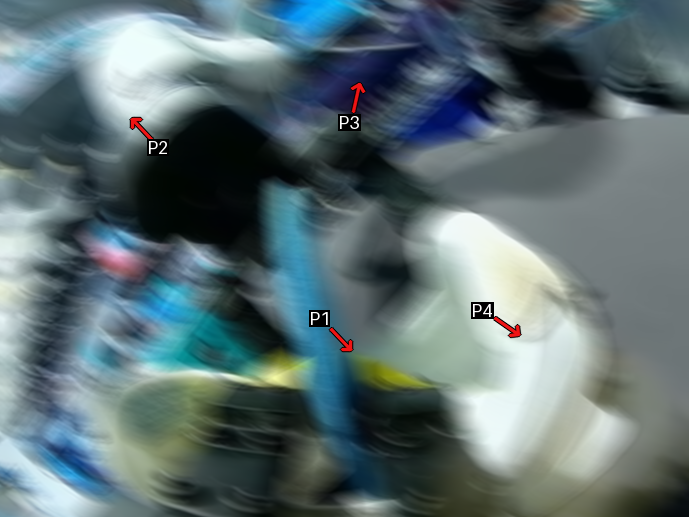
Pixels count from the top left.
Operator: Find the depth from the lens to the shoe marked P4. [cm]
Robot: Roughly 6.0cm
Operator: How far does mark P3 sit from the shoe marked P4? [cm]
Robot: Roughly 257.5cm
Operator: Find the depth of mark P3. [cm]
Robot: Roughly 215.7cm
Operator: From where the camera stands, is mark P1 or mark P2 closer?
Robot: Mark P2
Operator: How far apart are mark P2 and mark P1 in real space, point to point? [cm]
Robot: Roughly 28.3cm
